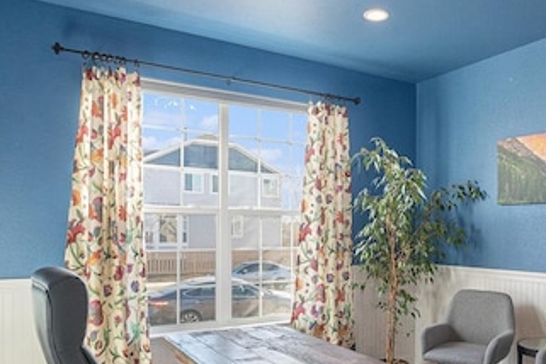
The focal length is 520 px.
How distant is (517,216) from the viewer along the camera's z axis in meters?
3.55

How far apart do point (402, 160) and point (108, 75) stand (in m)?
2.34

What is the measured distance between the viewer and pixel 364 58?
4107mm

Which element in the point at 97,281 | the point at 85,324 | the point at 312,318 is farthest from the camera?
the point at 312,318

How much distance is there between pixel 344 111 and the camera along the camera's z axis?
4.19 meters

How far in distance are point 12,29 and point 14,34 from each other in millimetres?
29

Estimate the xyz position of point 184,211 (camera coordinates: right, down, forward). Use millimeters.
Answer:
(-597, 225, 3820)

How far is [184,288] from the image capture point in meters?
3.78

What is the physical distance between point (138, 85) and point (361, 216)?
1988 millimetres

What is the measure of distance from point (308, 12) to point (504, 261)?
88.1 inches

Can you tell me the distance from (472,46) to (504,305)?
1.89m

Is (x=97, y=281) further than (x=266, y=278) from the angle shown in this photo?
No

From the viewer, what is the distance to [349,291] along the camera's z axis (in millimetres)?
4028

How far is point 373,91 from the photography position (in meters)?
4.50

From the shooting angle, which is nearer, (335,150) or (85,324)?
(85,324)

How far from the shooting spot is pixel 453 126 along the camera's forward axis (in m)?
4.23

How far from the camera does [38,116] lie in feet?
11.3

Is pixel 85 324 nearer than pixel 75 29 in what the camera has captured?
Yes

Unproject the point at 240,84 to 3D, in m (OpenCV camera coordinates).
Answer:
(-0.20, -0.70, 3.99)

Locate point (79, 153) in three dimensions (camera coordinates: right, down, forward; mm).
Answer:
(-1121, -146, 3379)

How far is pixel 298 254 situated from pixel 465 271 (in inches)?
54.0

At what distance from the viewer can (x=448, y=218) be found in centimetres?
421

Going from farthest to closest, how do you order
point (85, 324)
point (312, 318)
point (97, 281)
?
point (312, 318)
point (97, 281)
point (85, 324)
